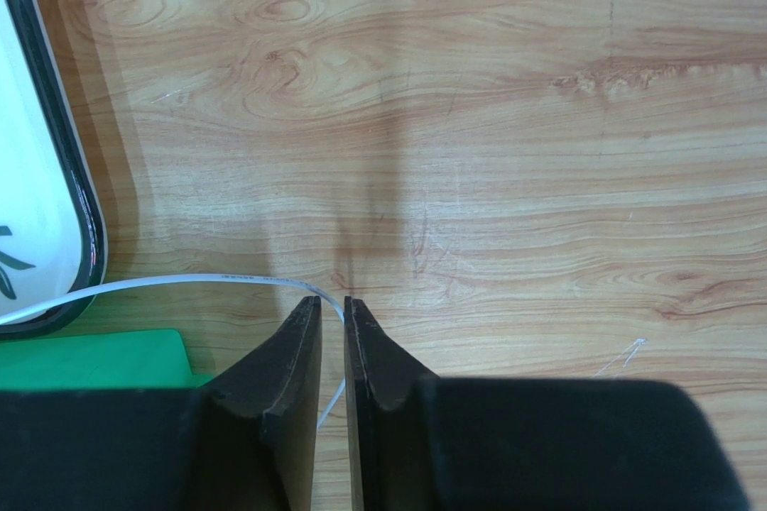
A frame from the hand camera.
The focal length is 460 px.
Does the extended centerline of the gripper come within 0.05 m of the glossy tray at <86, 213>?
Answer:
No.
